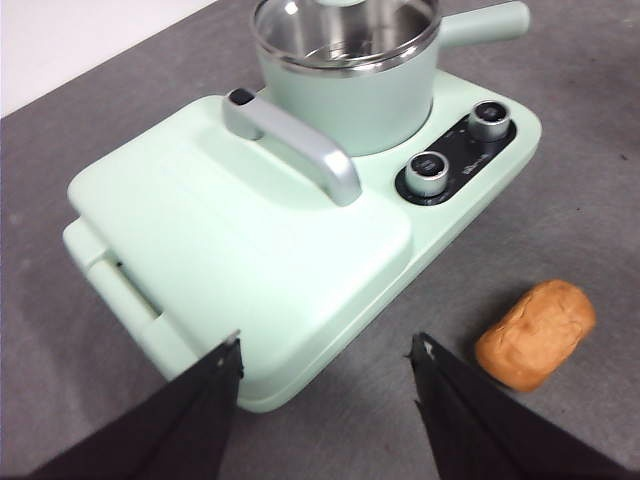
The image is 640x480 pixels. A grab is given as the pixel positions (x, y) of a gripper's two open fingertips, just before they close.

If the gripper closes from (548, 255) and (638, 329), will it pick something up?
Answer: No

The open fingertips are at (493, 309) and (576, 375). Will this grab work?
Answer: Yes

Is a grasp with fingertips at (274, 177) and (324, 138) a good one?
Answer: Yes

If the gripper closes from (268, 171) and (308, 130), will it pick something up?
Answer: Yes

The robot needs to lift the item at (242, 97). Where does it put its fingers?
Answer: [[276, 179], [353, 154]]

